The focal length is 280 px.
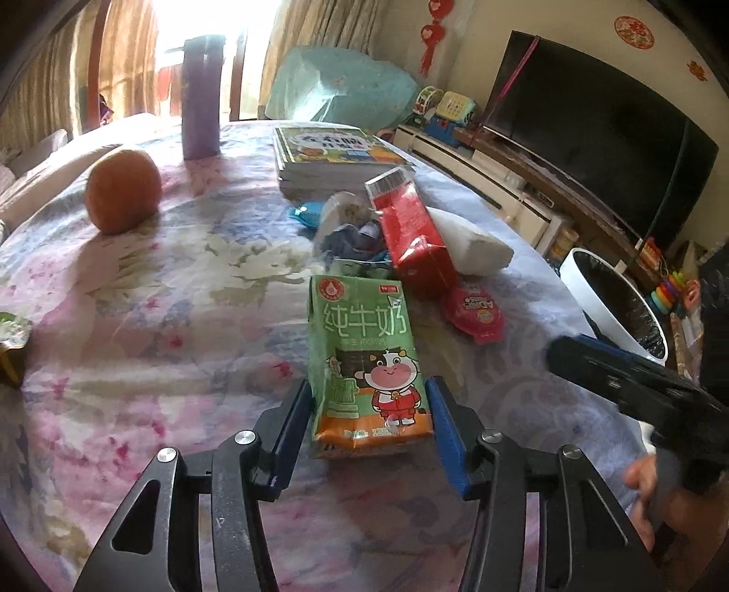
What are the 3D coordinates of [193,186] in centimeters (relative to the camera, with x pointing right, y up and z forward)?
(-20.2, 14.5, 25.7)

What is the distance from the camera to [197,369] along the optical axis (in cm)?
13.7

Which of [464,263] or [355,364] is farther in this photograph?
[464,263]

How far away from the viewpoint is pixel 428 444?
13.6cm

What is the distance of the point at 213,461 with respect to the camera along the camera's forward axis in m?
0.062

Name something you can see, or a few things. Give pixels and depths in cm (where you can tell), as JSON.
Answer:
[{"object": "pink round wrapper", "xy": [474, 310], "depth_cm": 17.6}, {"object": "white tissue pack", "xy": [469, 242], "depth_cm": 18.3}, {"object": "red carton", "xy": [415, 242], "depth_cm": 16.7}, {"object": "TV", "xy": [592, 123]}, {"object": "purple flask", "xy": [201, 100], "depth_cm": 25.5}, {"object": "green milk carton", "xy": [365, 364], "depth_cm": 11.4}]

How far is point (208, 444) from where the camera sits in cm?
11.4

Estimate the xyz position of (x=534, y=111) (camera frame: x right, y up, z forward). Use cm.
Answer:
(85.6, 103.5, 99.0)

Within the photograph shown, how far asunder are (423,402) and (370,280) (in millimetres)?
65

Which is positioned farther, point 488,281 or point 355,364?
point 488,281

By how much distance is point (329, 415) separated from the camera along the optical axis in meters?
0.099

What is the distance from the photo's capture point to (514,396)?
0.512 feet

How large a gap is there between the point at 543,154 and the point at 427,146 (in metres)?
0.670

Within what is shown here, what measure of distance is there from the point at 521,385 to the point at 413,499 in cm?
10.1

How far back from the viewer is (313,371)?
11.5cm

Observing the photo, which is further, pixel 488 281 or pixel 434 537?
pixel 488 281

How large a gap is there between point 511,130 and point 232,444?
169.9 cm

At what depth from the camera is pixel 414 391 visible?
10.9 cm
